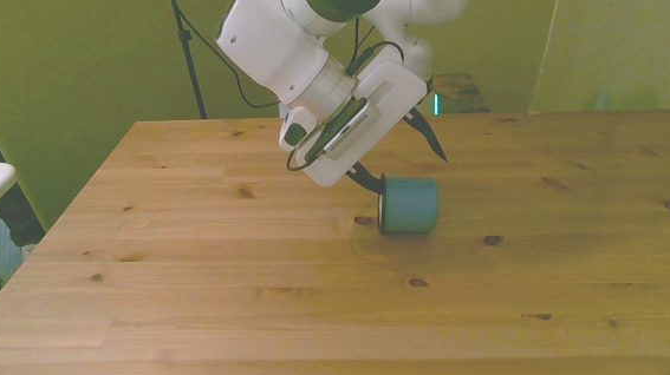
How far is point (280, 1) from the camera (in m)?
0.571
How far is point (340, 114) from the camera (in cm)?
58.3
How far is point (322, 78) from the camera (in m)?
0.554
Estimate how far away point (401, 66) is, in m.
0.573
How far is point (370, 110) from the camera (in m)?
0.596
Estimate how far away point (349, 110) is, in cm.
58.3
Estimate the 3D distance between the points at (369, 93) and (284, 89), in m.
0.108
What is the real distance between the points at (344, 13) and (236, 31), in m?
0.123
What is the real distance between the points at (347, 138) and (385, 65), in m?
0.109
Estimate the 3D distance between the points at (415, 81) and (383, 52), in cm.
5.4
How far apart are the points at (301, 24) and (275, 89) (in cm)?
8.7
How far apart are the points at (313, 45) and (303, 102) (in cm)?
7.1
